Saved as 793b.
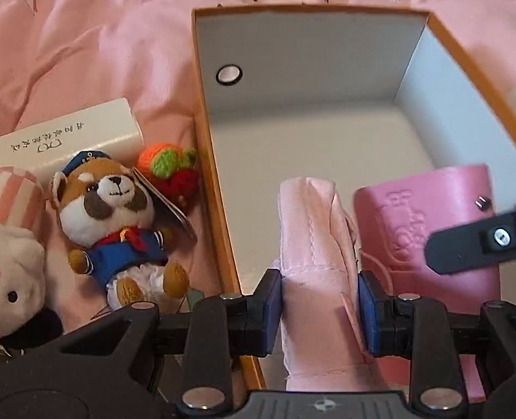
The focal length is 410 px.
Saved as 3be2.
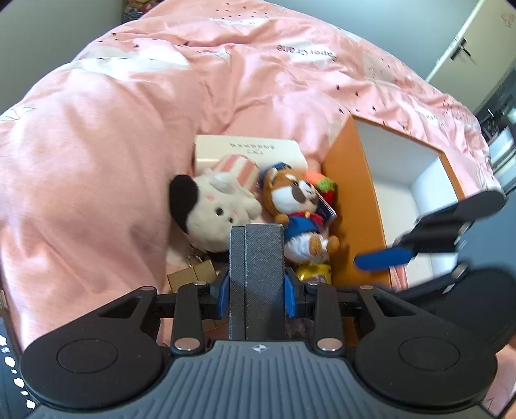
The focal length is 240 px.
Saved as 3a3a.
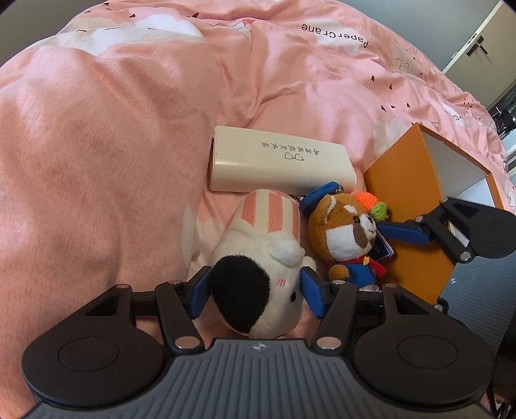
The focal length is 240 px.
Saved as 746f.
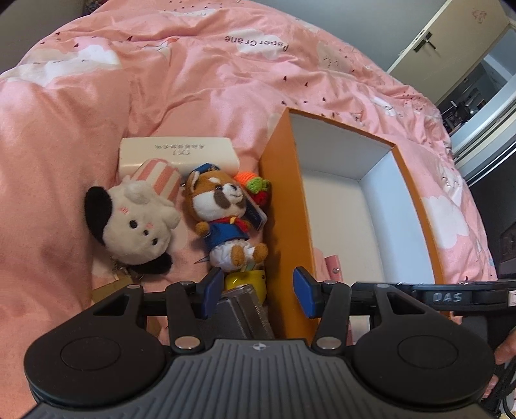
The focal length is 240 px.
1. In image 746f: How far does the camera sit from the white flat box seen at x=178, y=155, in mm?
284 millimetres
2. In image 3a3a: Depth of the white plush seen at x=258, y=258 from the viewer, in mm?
139 millimetres
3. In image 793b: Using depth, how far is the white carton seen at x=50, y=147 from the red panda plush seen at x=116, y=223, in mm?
104 millimetres
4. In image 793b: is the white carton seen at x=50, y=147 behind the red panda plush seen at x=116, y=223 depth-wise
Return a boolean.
true
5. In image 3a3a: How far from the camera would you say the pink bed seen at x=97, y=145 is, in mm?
94 millimetres
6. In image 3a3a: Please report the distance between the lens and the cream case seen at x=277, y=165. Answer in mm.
224 millimetres
